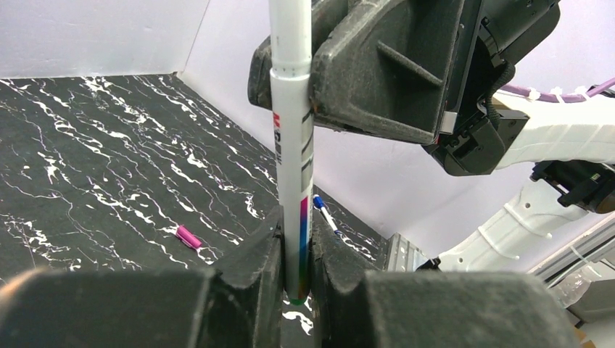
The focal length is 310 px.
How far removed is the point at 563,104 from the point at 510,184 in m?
0.465

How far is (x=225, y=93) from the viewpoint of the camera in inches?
34.03

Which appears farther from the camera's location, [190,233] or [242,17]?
[242,17]

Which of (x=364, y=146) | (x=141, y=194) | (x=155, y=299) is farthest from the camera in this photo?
(x=364, y=146)

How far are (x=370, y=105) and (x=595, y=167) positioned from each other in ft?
1.365

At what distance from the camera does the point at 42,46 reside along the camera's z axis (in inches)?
20.86

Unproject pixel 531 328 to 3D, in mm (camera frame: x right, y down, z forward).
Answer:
(23, 15, 30)

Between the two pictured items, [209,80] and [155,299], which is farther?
[209,80]

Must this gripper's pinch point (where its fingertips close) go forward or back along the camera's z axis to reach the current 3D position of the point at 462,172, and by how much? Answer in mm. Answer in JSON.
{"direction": "forward", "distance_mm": 107}

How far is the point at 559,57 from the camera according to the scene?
0.591 m

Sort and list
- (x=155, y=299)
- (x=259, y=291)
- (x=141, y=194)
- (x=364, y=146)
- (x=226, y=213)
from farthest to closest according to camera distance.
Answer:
1. (x=364, y=146)
2. (x=226, y=213)
3. (x=141, y=194)
4. (x=259, y=291)
5. (x=155, y=299)

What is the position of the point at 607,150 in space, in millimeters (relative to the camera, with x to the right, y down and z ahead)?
(318, -28, 323)

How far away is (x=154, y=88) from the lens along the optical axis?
73.7 cm

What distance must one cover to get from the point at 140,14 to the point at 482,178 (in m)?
0.833

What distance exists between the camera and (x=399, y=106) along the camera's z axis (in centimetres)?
11.9

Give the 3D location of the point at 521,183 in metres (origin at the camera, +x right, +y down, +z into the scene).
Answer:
(0.487, 0.013, 0.689)

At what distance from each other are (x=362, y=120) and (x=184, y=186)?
0.503 m

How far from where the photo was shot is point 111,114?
58.1 centimetres

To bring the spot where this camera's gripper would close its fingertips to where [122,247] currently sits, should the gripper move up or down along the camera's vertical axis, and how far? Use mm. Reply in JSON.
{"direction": "down", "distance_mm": 72}

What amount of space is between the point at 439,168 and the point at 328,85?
2.438 feet

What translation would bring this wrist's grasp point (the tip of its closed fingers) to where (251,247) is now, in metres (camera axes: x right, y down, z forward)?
(-0.013, 0.003, -0.056)

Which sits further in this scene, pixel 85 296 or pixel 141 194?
pixel 141 194

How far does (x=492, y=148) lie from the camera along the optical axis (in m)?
0.236

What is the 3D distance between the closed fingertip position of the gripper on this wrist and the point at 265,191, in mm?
515

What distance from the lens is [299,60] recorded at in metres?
0.067

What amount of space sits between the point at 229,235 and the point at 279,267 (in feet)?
1.393

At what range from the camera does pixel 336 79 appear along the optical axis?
6.7cm
